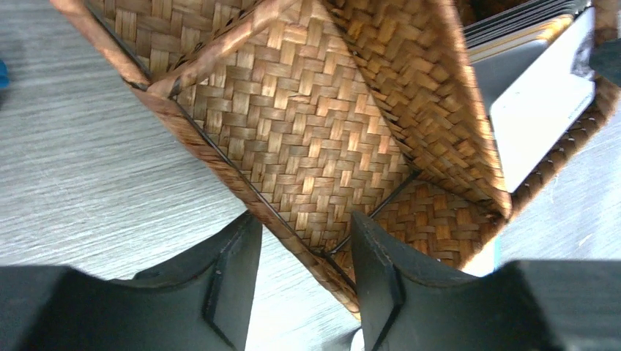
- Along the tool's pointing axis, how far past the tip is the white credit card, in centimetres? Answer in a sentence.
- The approach depth from the fingertips to the white credit card is about 4.6 cm.
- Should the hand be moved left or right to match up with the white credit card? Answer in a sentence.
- To line up with the white credit card, the gripper must shift right.
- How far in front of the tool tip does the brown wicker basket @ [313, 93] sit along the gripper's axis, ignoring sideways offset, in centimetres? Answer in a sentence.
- The forward offset of the brown wicker basket from the gripper's fingertips along the approach axis is 6.3 cm.
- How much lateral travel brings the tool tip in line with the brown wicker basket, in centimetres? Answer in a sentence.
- The off-center distance of the brown wicker basket from the gripper centerline is 0.5 cm right.
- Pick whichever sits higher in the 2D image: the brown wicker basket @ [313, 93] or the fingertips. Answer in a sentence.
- In the 2D image, the brown wicker basket @ [313, 93] appears higher than the fingertips.
